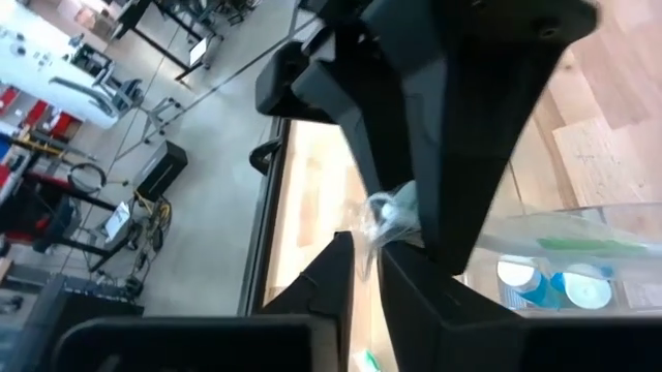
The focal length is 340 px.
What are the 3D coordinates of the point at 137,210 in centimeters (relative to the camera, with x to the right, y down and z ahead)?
(-187.5, 20.1, 316.9)

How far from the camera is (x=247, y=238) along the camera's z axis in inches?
80.47

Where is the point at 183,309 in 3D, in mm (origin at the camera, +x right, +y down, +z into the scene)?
(-961, 770, 2129)

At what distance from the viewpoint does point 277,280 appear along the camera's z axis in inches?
19.20

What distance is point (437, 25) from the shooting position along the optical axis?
2.98 inches

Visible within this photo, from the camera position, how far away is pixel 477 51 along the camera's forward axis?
0.286 feet

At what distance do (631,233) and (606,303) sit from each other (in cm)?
11.0

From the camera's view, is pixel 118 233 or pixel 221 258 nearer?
pixel 221 258

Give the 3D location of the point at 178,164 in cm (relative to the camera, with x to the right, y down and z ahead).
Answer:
(-145.6, -22.8, 312.6)

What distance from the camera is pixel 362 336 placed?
368 millimetres

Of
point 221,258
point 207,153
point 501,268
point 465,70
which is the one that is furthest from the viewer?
point 207,153

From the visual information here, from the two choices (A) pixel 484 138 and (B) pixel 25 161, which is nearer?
(A) pixel 484 138

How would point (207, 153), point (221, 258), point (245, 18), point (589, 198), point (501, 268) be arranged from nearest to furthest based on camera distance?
1. point (501, 268)
2. point (589, 198)
3. point (221, 258)
4. point (207, 153)
5. point (245, 18)

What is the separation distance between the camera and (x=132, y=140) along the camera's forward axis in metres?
4.477

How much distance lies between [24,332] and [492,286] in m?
2.794

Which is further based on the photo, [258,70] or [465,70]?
[258,70]

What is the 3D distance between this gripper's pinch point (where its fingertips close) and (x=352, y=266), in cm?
2.6

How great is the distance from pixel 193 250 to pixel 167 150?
1204 millimetres

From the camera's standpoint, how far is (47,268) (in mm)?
2336

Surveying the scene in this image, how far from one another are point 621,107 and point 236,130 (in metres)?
2.776

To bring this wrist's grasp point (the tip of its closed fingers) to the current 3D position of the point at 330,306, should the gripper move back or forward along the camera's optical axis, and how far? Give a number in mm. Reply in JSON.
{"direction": "back", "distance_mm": 47}

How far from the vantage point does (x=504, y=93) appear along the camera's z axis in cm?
9.1

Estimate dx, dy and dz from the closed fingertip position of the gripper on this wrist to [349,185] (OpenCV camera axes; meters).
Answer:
(0.012, -0.024, 0.377)

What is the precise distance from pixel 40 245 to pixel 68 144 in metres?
2.674

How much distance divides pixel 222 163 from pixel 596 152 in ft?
8.747

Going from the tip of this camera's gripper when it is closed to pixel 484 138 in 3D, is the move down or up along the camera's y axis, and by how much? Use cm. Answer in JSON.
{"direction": "up", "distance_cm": 3.2}

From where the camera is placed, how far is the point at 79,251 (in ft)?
10.328
